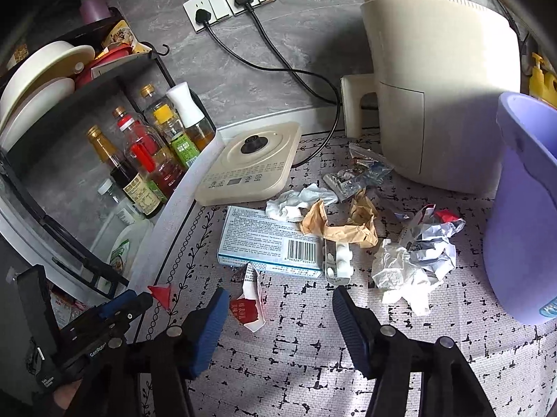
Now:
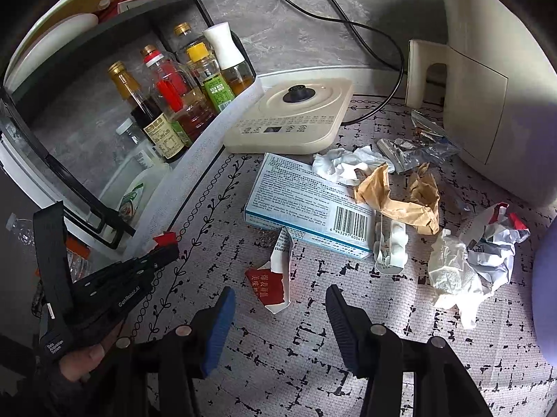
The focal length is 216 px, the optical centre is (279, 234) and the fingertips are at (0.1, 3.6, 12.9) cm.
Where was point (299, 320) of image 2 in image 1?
[274, 334]
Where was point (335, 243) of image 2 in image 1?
[291, 269]
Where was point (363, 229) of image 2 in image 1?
[312, 254]
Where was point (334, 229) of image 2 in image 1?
[288, 258]
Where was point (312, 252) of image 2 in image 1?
[278, 280]
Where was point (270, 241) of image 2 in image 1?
[242, 275]
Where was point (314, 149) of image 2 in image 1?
[270, 194]
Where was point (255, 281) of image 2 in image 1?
[235, 308]
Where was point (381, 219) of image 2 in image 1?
[325, 243]
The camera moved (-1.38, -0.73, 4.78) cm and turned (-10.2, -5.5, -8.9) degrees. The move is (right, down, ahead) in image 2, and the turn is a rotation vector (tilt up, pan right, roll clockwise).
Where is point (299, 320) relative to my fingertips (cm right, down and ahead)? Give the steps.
In image 1: (274, 334)
Lens distortion: too large to triangulate
Estimated depth ≈ 16.4 cm
Right of the camera ≈ 1.6 cm
Down from the camera ≈ 7.0 cm
From the fingertips = (right, down, depth) − fingertips = (1.6, 7.0, 16.4) − (0.1, 3.6, 12.9) = (1.5, 3.4, 3.5) cm
Would closing now pinch that exact spot? no
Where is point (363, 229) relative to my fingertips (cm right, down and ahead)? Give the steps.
In image 1: (312, 254)
Lens distortion: too large to triangulate
Estimated depth ≈ 16.0 cm
Right of the camera ≈ 6.6 cm
Down from the camera ≈ -0.4 cm
From the fingertips = (right, down, depth) − fingertips = (6.6, -0.4, 16.0) − (0.1, 3.6, 12.9) = (6.5, -4.0, 3.1) cm
Would closing now pinch that exact spot? no
